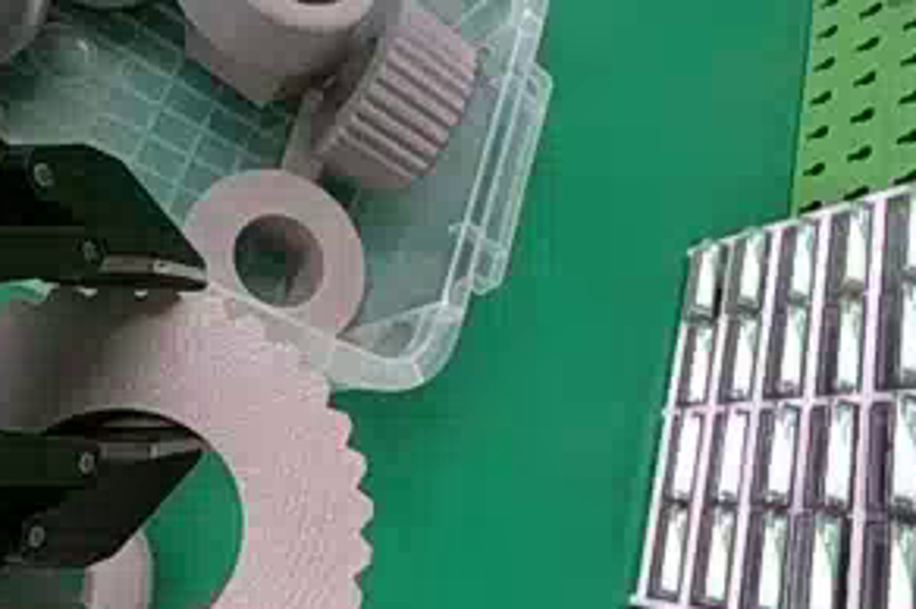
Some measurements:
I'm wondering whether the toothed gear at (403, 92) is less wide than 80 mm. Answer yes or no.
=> No.
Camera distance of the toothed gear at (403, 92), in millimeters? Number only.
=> 362
